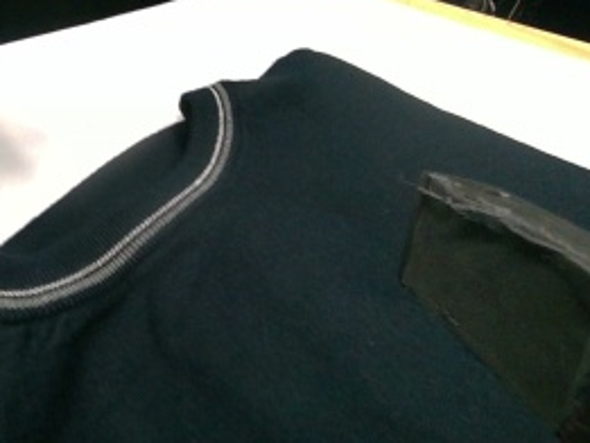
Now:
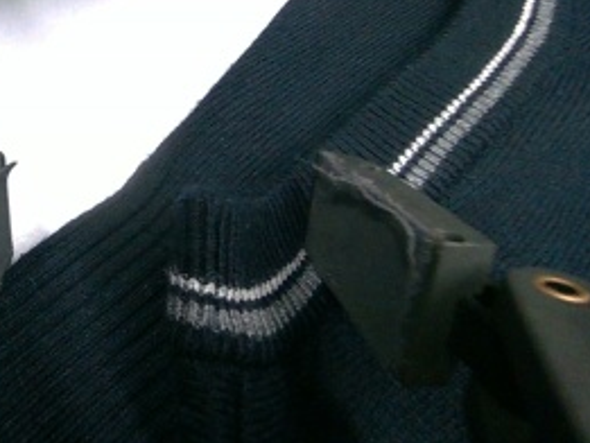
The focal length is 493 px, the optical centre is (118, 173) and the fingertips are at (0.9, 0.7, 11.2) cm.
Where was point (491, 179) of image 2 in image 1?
[158, 262]
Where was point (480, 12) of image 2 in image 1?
[179, 173]
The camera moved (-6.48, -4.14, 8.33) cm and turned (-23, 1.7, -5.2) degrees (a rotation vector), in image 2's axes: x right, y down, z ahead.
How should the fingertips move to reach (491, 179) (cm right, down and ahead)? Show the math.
In image 1: (158, 262)
Lens distortion: small
Without the rotation = (158, 262) rotated by (23, -1.7, 5.2) degrees = (144, 64)
Disparity in x = 144 - 491 = -347 px
Pixels from centre = 144 - 118 = 26 px
Depth = (focal length * move right - pixels from centre * move ahead) / disparity = (493 * (-6.48) - 26 * 8.33) / (-347) = (-3194.64 - 216.58) / (-347) = -3411.22 / (-347) = 9.8 cm
Right of the camera = (x - centre x) * depth / focal length = (491 - 118) * 9.8 / 493 = 7.4 cm
Down from the camera = (y - centre y) * depth / focal length = (179 - 173) * 9.8 / 493 = 0.1 cm
Offset = (right, down, depth) - fingertips = (7.4, 0.1, 9.8) - (0.9, 0.7, 11.2) = (6.5, -0.6, -1.4) cm
Is that point where the fingertips would close? no
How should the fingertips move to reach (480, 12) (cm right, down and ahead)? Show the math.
In image 1: (179, 173)
Lens distortion: small
Without the rotation = (179, 173) rotated by (23, -1.7, 5.2) degrees = (178, -30)
Disparity in x = 178 - 480 = -302 px
Pixels from centre = 178 - 118 = 60 px
Depth = (focal length * move right - pixels from centre * move ahead) / disparity = (493 * (-6.48) - 60 * 8.33) / (-302) = (-3194.64 - 499.8) / (-302) = -3694.44 / (-302) = 12.2 cm
Right of the camera = (x - centre x) * depth / focal length = (480 - 118) * 12.2 / 493 = 9.0 cm
Down from the camera = (y - centre y) * depth / focal length = (12 - 173) * 12.2 / 493 = -4.0 cm
Offset = (right, down, depth) - fingertips = (9.0, -4.0, 12.2) - (0.9, 0.7, 11.2) = (8.1, -4.7, 1.0) cm
Is that point where the fingertips would close? no
